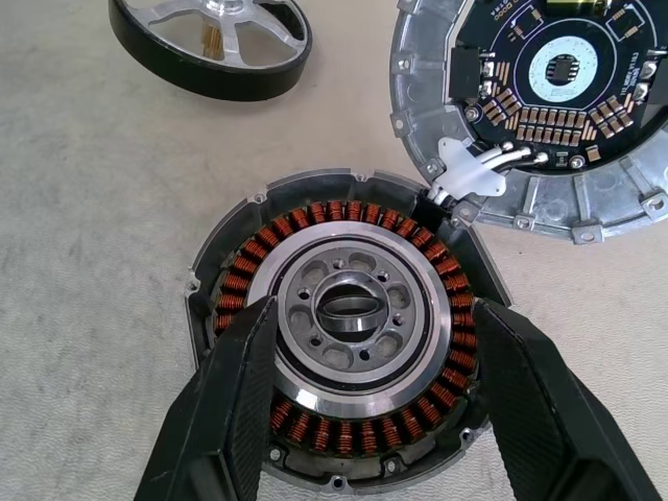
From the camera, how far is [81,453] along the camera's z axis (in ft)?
0.358

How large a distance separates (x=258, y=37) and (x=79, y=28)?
3.48 inches

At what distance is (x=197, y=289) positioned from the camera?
112mm

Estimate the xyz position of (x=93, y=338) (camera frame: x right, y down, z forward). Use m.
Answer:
(-0.072, 0.027, 0.125)

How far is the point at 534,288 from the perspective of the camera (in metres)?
0.153

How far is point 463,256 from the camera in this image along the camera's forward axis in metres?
0.129

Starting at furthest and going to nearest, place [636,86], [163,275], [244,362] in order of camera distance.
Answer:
[163,275] > [636,86] > [244,362]

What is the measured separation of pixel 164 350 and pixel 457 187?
10.2 centimetres

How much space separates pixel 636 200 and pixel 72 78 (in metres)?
0.215

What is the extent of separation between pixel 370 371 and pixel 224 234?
5.8cm

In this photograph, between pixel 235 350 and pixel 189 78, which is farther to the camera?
pixel 189 78

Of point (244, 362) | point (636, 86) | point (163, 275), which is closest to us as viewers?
point (244, 362)

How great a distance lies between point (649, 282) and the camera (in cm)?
16.0

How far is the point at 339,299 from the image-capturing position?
12.0 cm

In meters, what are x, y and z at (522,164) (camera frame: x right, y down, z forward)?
(0.054, -0.024, 0.115)

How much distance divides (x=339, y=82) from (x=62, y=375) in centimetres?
16.4

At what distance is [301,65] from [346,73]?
0.031m

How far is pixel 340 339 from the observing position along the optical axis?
115 millimetres

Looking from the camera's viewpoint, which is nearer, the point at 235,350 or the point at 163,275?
the point at 235,350

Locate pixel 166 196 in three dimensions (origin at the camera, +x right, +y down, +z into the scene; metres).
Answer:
(-0.061, -0.020, 0.154)

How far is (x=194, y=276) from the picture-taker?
0.370 feet

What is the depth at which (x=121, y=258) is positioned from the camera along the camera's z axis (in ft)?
0.458

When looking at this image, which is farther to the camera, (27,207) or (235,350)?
(27,207)
